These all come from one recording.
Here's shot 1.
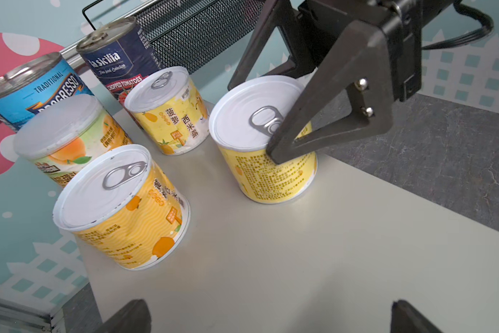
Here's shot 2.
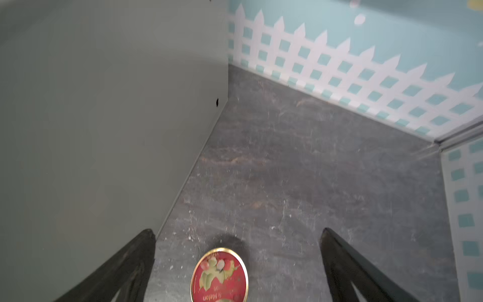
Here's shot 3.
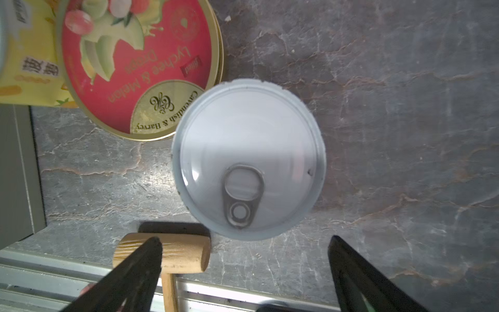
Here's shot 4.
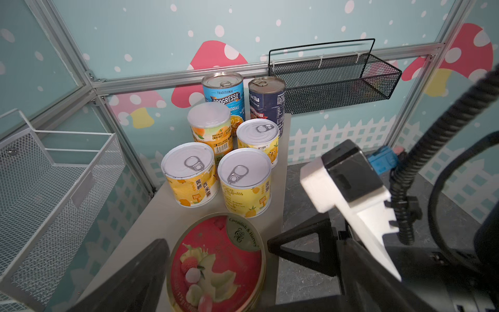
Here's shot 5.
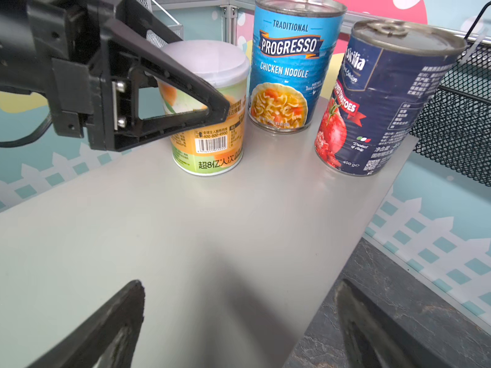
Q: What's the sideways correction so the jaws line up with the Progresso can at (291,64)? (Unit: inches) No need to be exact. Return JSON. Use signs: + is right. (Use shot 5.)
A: {"right_in": 2}
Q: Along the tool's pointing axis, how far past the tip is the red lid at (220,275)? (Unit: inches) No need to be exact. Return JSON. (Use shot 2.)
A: {"result_in": 4}
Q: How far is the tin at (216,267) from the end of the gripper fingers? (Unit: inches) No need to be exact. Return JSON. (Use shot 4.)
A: {"result_in": 4}
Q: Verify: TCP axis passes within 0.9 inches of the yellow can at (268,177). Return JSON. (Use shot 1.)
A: {"result": true}
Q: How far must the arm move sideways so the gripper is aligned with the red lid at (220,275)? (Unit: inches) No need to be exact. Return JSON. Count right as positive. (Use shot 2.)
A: {"right_in": -1}
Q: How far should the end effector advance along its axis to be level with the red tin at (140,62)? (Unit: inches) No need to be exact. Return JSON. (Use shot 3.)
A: {"result_in": 2}
